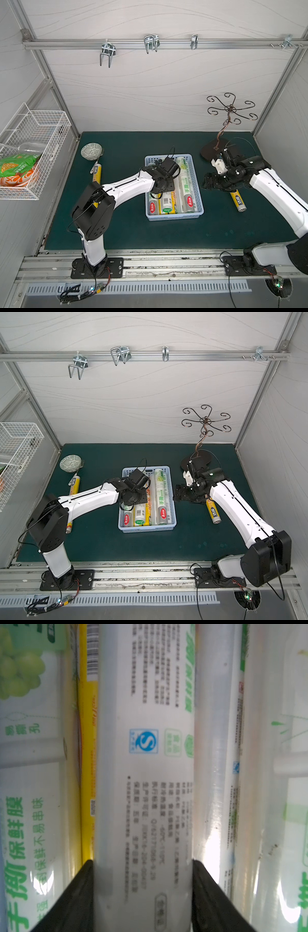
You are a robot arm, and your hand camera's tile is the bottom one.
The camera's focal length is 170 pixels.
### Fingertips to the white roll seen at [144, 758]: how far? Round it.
About 0.06 m

